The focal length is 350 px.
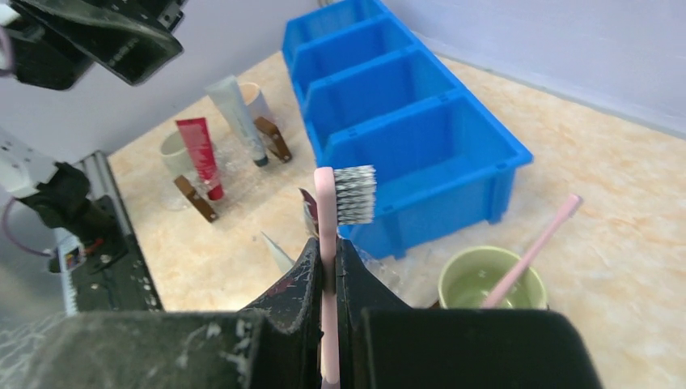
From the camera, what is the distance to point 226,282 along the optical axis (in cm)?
51.8

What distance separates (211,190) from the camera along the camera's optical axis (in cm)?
59.6

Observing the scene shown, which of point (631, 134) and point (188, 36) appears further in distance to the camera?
point (188, 36)

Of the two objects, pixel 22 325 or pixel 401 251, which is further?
pixel 22 325

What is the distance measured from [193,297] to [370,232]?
29.4 centimetres

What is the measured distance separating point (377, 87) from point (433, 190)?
29.0 centimetres

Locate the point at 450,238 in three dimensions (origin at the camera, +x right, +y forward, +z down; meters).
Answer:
(0.146, 0.472, 0.056)

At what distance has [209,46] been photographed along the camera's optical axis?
2.958 ft

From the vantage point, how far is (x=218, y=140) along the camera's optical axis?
761 mm

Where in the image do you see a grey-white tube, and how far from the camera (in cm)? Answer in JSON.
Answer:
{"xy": [236, 114], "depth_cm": 56.1}

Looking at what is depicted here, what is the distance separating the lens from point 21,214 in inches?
30.05

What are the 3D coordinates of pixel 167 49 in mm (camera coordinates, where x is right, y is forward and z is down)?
(-124, 245, -104)

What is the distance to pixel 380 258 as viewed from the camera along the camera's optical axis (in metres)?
0.478

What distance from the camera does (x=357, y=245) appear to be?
43.2cm

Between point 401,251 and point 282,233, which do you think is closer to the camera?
point 401,251

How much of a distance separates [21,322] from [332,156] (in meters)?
0.574

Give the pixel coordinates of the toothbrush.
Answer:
(326, 219)

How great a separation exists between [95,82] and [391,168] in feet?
2.380

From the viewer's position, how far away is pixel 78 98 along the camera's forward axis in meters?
0.791
